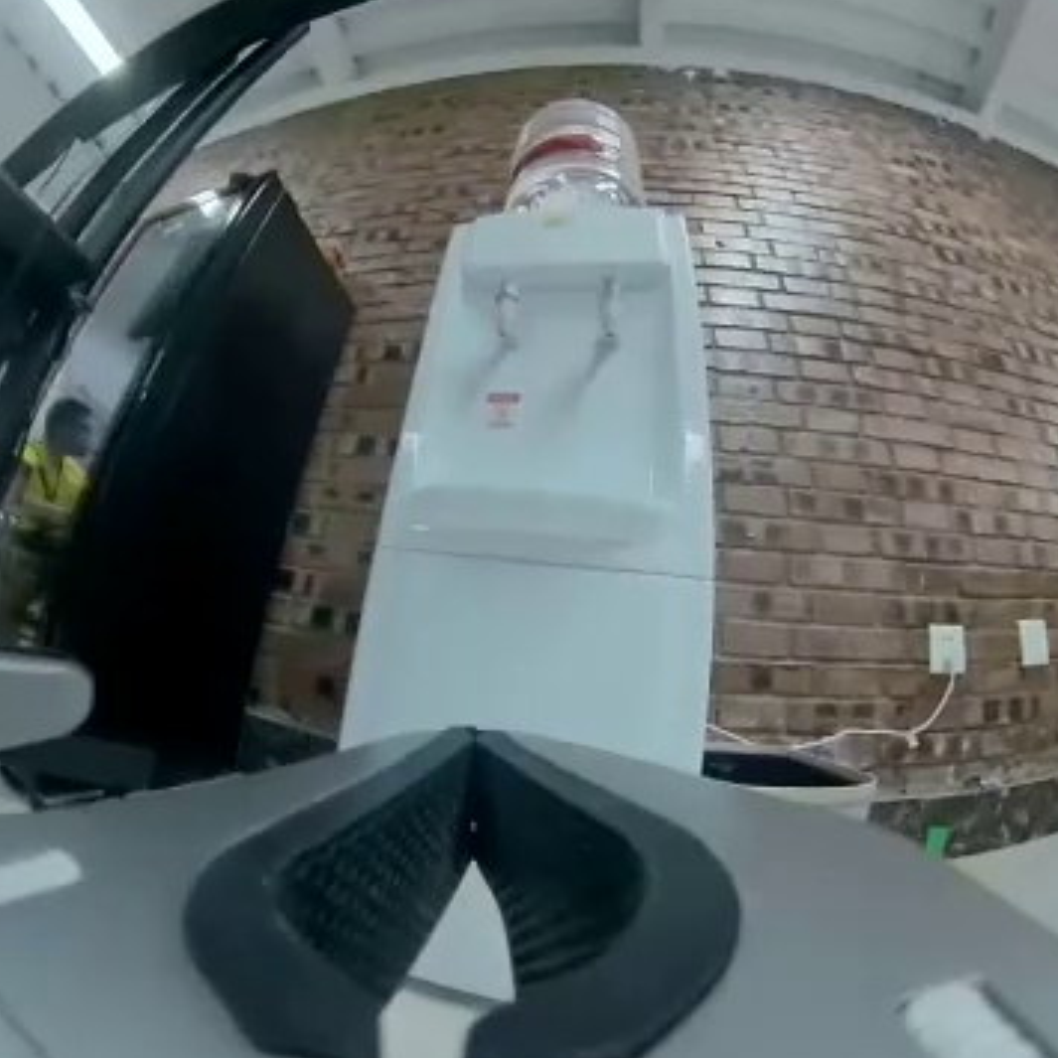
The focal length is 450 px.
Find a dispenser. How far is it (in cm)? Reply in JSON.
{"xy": [549, 508], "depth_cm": 35.8}
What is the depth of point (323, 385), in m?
0.92
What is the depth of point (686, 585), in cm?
33.0
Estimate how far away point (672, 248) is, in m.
0.43
